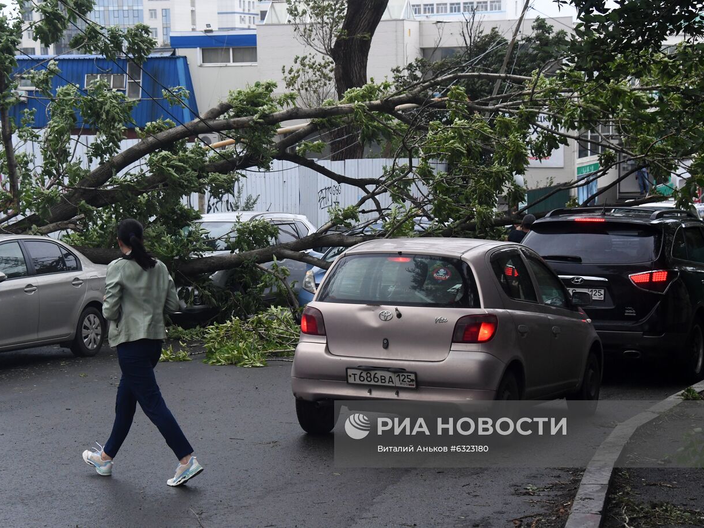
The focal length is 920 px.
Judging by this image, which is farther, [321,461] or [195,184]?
[195,184]

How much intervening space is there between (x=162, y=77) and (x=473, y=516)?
38714mm

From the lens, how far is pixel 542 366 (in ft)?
24.5

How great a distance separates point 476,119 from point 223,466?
8459 millimetres

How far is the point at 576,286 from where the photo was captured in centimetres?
984

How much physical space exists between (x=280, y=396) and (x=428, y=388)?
319 centimetres

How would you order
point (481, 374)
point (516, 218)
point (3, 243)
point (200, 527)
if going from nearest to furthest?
1. point (200, 527)
2. point (481, 374)
3. point (3, 243)
4. point (516, 218)

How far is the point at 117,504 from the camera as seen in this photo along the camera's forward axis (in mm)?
5730

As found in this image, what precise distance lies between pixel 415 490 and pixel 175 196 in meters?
8.79

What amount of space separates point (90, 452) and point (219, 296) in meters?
7.92

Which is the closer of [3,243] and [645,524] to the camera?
[645,524]

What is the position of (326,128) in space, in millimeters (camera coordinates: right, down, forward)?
(-409, -2212, 15018)

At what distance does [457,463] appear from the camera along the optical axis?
681cm

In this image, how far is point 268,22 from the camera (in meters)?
51.5

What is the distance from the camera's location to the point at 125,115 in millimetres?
13990

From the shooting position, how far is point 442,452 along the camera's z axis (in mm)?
7156

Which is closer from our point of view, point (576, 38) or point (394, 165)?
point (576, 38)

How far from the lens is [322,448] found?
724 cm

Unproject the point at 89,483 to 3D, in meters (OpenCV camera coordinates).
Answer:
(-1.79, 1.50, 6.24)

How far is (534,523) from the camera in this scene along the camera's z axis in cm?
537

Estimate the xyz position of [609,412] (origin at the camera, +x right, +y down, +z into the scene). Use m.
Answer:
(2.45, 1.41, 8.80)

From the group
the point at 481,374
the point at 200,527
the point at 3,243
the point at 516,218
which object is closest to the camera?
the point at 200,527

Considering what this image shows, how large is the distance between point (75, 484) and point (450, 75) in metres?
9.54
